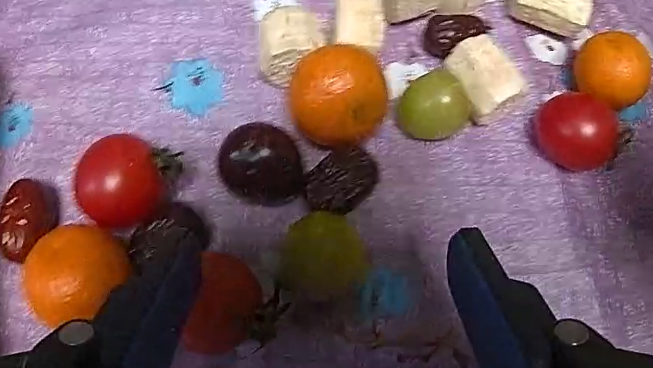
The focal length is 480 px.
[request] If we want the orange seen at <336, 96> and the dark red tomato seen at <575, 127> less likely to touch, which way should the dark red tomato seen at <575, 127> be nudged sideways in the picture, left or right?
[A] right [B] left
[reply] A
[request] If a cover slid in from the right edge of the image, would the dark red tomato seen at <575, 127> be hidden before or after the orange seen at <336, 96>?
[A] before [B] after
[reply] A
